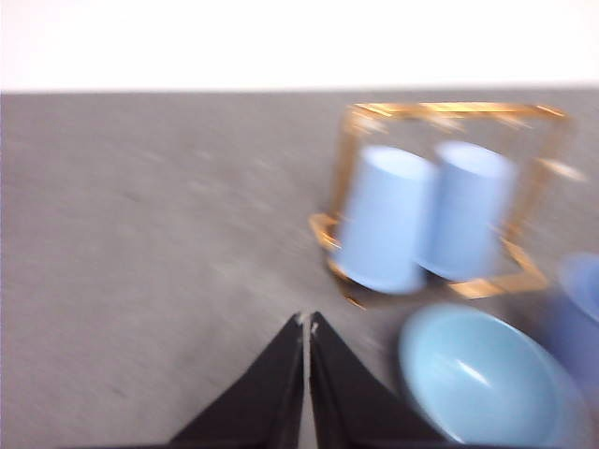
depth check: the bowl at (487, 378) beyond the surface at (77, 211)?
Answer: no
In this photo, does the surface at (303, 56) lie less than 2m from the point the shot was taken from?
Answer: yes
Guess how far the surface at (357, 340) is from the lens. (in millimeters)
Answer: 401
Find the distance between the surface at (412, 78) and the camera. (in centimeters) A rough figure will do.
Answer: 85
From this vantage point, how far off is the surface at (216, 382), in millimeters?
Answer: 355
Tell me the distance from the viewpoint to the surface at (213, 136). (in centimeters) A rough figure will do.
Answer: 63
